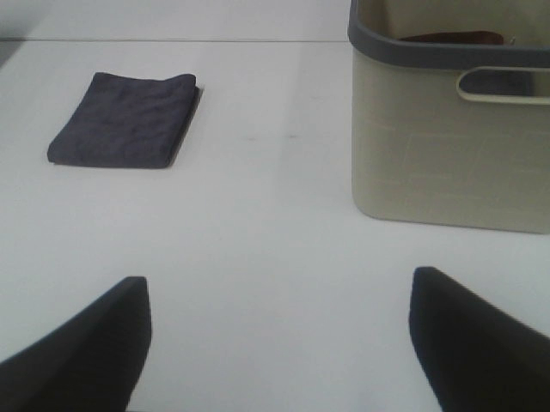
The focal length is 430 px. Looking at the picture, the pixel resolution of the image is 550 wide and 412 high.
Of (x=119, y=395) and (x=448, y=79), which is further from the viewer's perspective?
(x=448, y=79)

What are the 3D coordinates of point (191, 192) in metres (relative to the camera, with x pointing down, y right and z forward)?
(0.002, -0.098, 0.501)

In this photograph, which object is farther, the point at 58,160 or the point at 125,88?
the point at 125,88

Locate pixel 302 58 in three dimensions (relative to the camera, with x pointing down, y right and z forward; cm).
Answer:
(-20.4, 4.3, 66.3)

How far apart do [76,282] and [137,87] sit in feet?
0.971

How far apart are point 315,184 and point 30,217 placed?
0.326 meters

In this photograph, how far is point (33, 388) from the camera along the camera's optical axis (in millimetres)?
68

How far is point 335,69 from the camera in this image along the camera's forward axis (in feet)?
2.094

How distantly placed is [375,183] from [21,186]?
1.365ft

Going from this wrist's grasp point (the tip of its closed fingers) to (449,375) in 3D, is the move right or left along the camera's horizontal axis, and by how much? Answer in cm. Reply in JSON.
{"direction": "right", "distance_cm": 4.0}

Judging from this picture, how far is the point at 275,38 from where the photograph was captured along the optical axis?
0.704m

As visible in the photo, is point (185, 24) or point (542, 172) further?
point (185, 24)

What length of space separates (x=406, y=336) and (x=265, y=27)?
0.549 meters

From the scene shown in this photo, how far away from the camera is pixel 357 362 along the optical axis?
36.8cm

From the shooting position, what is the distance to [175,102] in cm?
58.5

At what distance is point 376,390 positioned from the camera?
353mm

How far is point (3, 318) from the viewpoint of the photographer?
41.3 cm

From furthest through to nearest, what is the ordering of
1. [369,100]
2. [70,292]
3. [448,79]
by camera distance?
[70,292]
[369,100]
[448,79]

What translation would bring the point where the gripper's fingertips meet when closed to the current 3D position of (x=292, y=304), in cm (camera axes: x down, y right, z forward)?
(7.5, 1.6, 28.5)

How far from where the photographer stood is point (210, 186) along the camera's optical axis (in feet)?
1.659

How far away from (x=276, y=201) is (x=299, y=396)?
0.676 feet

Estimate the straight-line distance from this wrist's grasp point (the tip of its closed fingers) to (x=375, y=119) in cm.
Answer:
26.7

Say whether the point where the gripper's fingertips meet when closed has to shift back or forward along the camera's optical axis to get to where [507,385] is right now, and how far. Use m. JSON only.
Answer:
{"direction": "back", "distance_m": 0.044}

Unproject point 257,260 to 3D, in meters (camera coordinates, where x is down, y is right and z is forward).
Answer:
(0.071, -0.018, 0.438)

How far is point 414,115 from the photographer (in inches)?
13.45

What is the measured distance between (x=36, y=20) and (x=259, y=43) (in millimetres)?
419

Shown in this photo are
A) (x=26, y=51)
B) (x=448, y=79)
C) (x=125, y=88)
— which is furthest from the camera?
(x=26, y=51)
